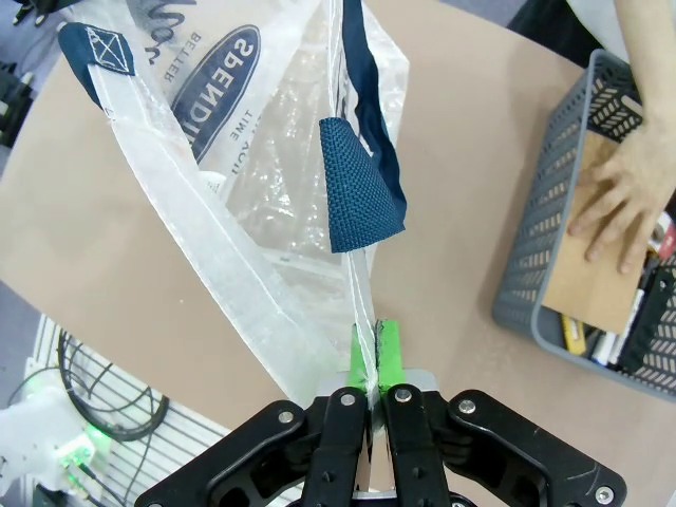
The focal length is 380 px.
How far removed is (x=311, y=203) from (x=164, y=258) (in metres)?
0.186

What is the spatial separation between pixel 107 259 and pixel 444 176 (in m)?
0.418

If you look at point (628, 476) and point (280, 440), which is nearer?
point (280, 440)

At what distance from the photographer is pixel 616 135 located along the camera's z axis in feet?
1.189

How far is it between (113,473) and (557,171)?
2.691 feet

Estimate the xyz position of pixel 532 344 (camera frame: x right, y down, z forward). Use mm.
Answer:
(218, 94, 385)

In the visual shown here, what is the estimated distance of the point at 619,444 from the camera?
0.368m

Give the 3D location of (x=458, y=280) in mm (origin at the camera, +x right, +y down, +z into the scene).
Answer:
(128, 20, 394)

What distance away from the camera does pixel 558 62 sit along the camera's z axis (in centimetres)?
38.8

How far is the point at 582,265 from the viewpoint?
36.4 centimetres

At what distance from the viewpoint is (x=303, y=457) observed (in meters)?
0.096

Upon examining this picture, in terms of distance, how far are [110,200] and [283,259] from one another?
0.251 m

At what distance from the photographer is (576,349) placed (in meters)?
0.371

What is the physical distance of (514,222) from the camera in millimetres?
393

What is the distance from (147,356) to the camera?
414 millimetres

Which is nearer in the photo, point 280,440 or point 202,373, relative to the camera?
point 280,440

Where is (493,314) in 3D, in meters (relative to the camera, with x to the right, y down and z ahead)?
(0.163, 0.056, 0.378)

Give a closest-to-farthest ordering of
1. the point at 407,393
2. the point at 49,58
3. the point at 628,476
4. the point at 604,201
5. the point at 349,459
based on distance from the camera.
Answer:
the point at 349,459
the point at 407,393
the point at 604,201
the point at 628,476
the point at 49,58

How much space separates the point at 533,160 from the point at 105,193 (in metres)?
0.531

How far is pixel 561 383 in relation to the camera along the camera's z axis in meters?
0.380

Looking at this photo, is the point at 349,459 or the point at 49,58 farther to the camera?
the point at 49,58

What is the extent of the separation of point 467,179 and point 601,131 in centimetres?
19.6

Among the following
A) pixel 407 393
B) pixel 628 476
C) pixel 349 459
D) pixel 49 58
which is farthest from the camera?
pixel 49 58
